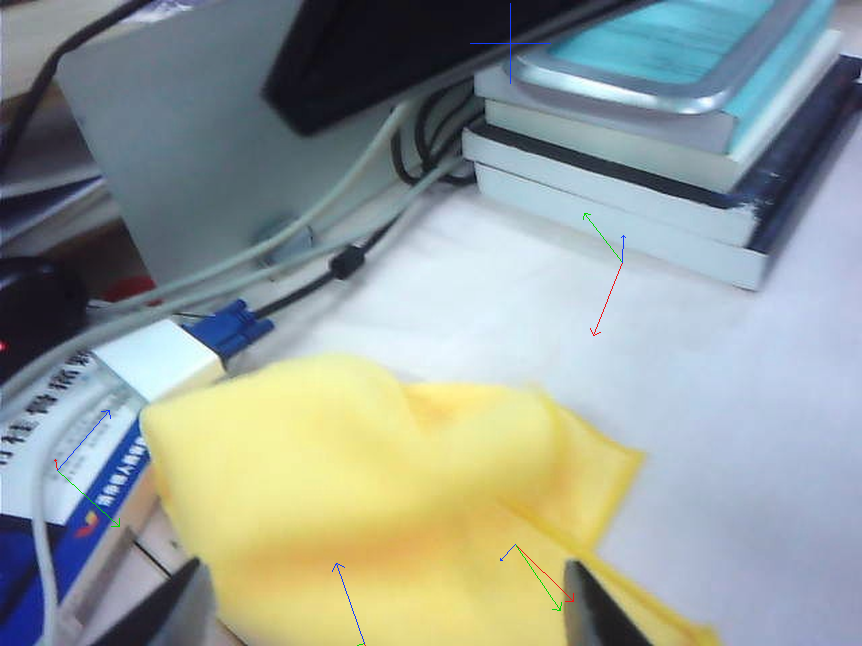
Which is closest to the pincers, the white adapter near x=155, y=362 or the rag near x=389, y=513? The rag.
